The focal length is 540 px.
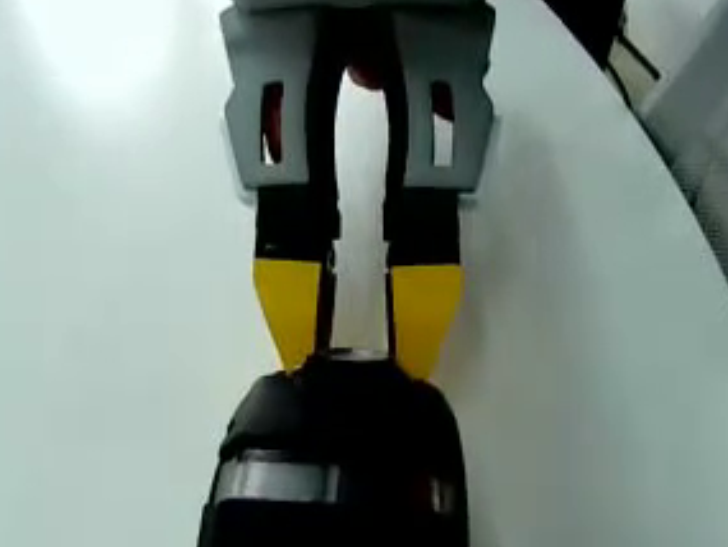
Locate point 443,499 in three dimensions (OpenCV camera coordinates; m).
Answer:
(0.013, 0.037, 0.083)

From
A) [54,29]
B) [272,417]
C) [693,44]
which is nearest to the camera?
[272,417]

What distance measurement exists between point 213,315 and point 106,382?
0.051 m

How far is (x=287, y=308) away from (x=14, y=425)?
0.408ft

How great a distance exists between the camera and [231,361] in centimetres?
19.8

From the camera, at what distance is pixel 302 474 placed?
81 mm

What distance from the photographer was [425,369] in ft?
0.533

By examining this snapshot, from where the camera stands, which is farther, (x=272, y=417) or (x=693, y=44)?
(x=693, y=44)

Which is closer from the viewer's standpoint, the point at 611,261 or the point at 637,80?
the point at 611,261

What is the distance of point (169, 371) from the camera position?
19.4cm

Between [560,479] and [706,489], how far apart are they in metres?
0.063

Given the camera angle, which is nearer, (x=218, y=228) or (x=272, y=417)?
(x=272, y=417)

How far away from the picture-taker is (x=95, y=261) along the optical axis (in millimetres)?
238

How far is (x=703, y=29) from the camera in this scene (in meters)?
0.314

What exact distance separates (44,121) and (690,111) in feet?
1.553

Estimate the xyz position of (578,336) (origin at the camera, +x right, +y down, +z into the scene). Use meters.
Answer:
(0.089, 0.023, 0.211)

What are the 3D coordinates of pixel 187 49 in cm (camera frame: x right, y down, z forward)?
(-14.9, -20.1, 42.8)

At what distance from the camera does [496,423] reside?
0.182 metres

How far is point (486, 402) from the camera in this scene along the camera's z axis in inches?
7.38

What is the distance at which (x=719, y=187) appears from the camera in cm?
31.4

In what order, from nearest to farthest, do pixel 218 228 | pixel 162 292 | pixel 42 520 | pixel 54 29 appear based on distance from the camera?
pixel 42 520
pixel 162 292
pixel 218 228
pixel 54 29

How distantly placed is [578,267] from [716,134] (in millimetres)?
195

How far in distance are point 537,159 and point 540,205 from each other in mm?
46
